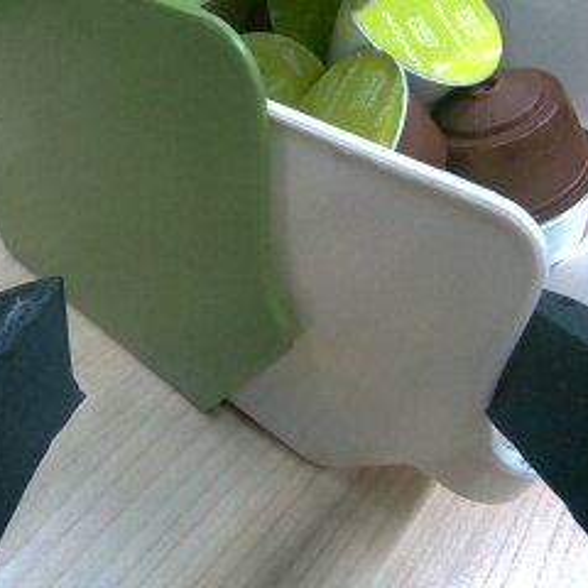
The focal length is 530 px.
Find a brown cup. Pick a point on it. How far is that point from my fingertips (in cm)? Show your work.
Where the fingertips would meet: pixel (273, 329), depth ≈ 11.4 cm
Brown cup: pixel (525, 153), depth ≈ 13.9 cm
Ahead = object depth − fingertip depth = 13.9 − 11.4 = 2.5 cm
Right of the fingertips ≈ 6.8 cm
Down from the fingertips ≈ -4.5 cm
Straight-line distance = √(ahead² + right² + down²) = √(2.5² + 6.8² + (-4.5)²) = 8.5 cm
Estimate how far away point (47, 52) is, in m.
0.119
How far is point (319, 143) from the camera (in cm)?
7.5
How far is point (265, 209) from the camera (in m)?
0.097
